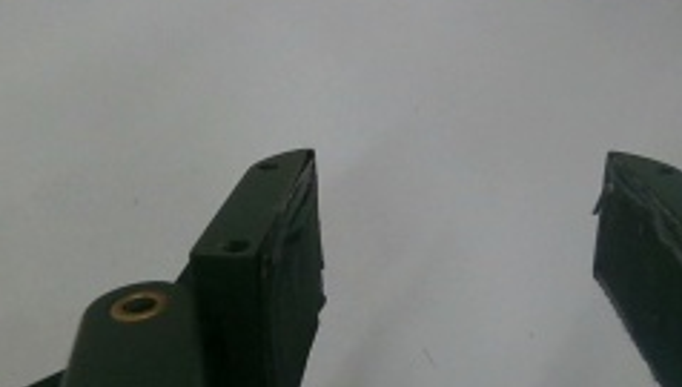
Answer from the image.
please estimate depth for the spot at (534, 196)
a. 9.9 centimetres
b. 35.3 centimetres
c. 66.8 centimetres
d. 18.7 centimetres
d. 18.7 centimetres
depth of the spot at (30, 342)
a. 3.4 centimetres
b. 16.2 centimetres
c. 1.5 centimetres
d. 7.4 centimetres
b. 16.2 centimetres
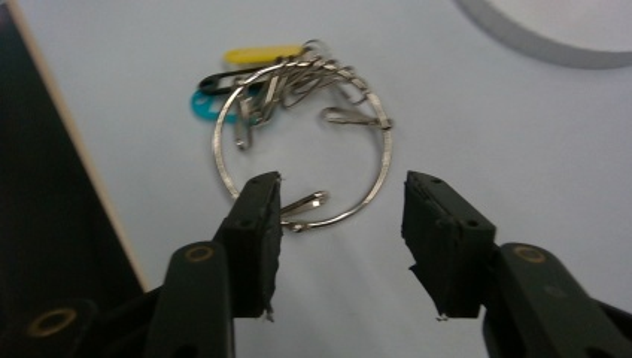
please estimate depth for the spot at (386, 133)
a. 18.0 centimetres
b. 11.1 centimetres
c. 29.1 centimetres
a. 18.0 centimetres
depth of the spot at (209, 30)
a. 36.6 centimetres
b. 19.6 centimetres
c. 68.1 centimetres
d. 10.5 centimetres
b. 19.6 centimetres
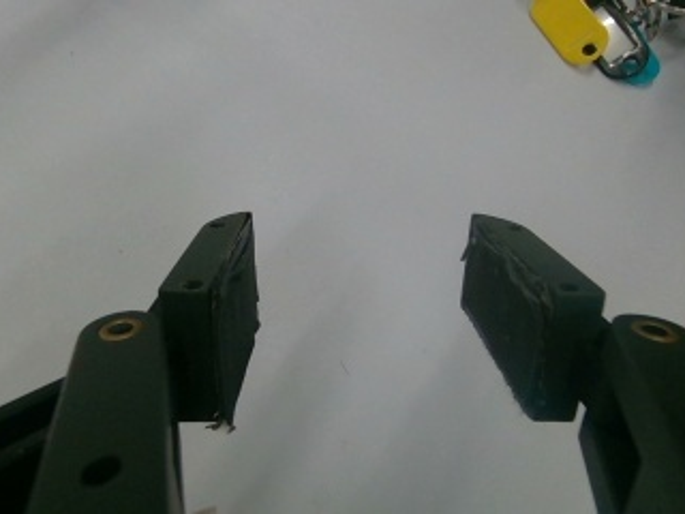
please estimate depth for the spot at (135, 39)
a. 3.9 centimetres
b. 6.8 centimetres
c. 20.4 centimetres
d. 11.8 centimetres
c. 20.4 centimetres
depth of the spot at (579, 39)
a. 23.3 centimetres
b. 35.9 centimetres
a. 23.3 centimetres
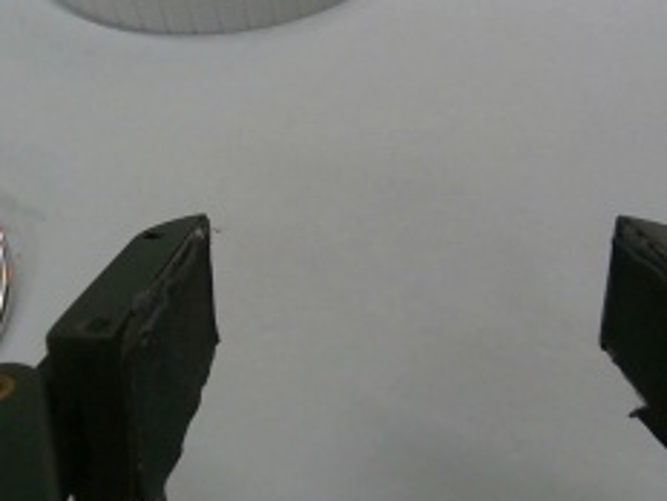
please estimate depth for the spot at (283, 395)
a. 22.3 centimetres
b. 15.3 centimetres
c. 10.5 centimetres
b. 15.3 centimetres
depth of the spot at (464, 349)
a. 25.5 centimetres
b. 9.8 centimetres
c. 41.2 centimetres
d. 15.8 centimetres
d. 15.8 centimetres
